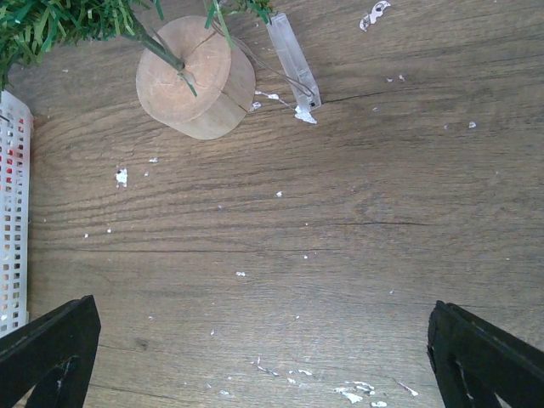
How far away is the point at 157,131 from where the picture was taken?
1.121 ft

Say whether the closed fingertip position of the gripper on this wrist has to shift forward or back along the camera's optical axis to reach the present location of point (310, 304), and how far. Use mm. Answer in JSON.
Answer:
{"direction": "forward", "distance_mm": 176}

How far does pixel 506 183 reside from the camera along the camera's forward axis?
0.758ft

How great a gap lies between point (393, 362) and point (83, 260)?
323 mm

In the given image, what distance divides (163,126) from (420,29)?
0.25 metres

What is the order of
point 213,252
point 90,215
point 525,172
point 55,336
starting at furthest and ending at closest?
point 90,215, point 213,252, point 525,172, point 55,336

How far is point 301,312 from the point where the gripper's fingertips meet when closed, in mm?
188

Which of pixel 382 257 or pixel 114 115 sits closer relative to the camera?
pixel 382 257

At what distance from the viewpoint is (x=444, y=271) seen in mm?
240

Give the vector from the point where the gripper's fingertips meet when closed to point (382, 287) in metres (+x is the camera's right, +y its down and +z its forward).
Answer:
(0.085, 0.030, 0.158)

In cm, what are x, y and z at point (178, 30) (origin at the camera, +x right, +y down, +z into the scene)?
(-7.7, -14.7, 27.9)

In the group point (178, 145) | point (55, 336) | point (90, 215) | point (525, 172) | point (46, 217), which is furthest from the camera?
point (46, 217)

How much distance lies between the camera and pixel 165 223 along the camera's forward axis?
1.076 feet

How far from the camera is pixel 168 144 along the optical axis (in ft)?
1.10

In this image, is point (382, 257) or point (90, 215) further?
point (90, 215)

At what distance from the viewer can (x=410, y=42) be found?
263 mm

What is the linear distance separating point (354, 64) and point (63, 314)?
273 mm

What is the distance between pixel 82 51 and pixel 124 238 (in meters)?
0.23

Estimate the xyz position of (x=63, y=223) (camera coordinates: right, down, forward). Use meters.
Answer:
(-0.237, 0.023, 0.377)

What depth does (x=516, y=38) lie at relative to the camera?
0.24m

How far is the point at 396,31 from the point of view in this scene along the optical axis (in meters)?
0.27

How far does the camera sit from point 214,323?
0.30 meters

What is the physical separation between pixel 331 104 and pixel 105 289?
11.48 inches

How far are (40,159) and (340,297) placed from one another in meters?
0.39

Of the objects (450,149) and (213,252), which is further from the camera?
(213,252)

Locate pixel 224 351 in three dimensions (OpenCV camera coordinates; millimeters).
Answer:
(-41, 131, 294)

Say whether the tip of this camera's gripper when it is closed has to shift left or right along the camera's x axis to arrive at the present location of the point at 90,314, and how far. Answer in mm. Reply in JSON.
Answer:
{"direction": "left", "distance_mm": 50}
